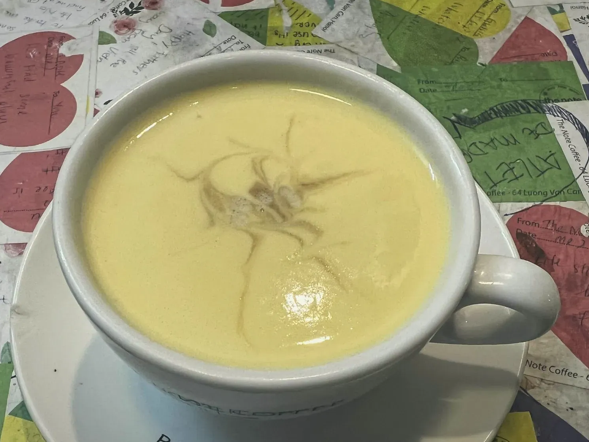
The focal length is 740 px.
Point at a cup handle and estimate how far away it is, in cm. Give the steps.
Location: (509, 294)
Edge pixels: (431, 339), (552, 280)
Size in the image = √((552 - 431)² + (339 - 280)²) = 135 px
True size ≈ 3.1 cm
Depth = focal length × true size / size in the image = 740 × 3.1 / 135 = 17.0 cm
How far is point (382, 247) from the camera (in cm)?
18.8
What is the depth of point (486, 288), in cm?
17.0
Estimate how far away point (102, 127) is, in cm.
20.0
